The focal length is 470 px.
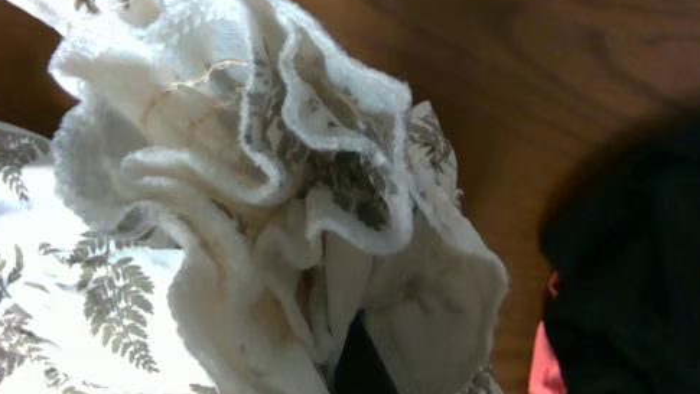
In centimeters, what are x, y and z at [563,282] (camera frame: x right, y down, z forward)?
(14.5, 5.8, 32.8)

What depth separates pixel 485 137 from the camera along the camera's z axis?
0.342 metres

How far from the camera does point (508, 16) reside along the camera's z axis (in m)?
0.343

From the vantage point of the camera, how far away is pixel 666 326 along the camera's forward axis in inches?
12.25

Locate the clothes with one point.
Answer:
[227,137]

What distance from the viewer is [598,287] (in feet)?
1.046

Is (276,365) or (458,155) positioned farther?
(458,155)

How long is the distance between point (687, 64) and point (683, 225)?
0.126 meters

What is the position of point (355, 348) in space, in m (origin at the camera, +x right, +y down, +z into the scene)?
(0.001, 0.025, 0.077)

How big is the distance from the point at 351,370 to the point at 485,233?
0.287m

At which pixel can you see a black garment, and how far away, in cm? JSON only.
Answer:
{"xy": [689, 253], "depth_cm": 32.2}

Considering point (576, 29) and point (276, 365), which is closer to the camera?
point (276, 365)

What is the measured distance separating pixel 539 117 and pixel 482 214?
0.082m

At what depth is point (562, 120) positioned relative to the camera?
1.139ft

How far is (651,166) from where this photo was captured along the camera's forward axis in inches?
13.09

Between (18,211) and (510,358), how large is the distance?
0.331m

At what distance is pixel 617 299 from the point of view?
0.316m

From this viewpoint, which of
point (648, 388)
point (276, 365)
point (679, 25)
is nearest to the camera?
point (276, 365)

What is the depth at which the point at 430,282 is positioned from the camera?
0.341 feet
